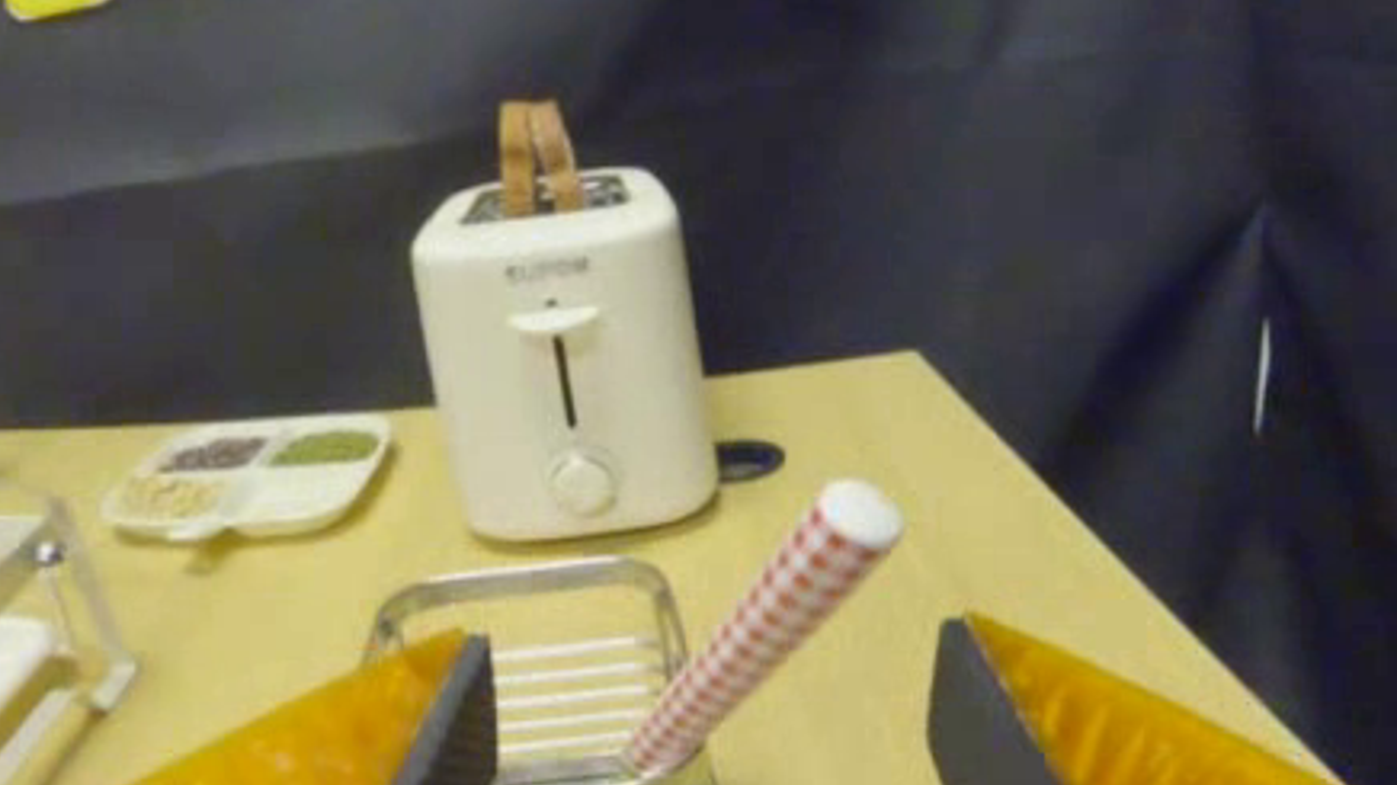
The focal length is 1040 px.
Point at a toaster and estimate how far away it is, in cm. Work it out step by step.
Pixel: (549, 289)
Opposite edges: (433, 378), (692, 336)
Size in the image = √((692 − 433)² + (378 − 336)²) = 262 px
True size ≈ 11.8 cm
Distance = focal length × true size / size in the image = 1040 × 11.8 / 262 = 46.8 cm
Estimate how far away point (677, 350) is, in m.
0.464
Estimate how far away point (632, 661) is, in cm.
33.3
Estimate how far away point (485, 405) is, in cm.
44.3
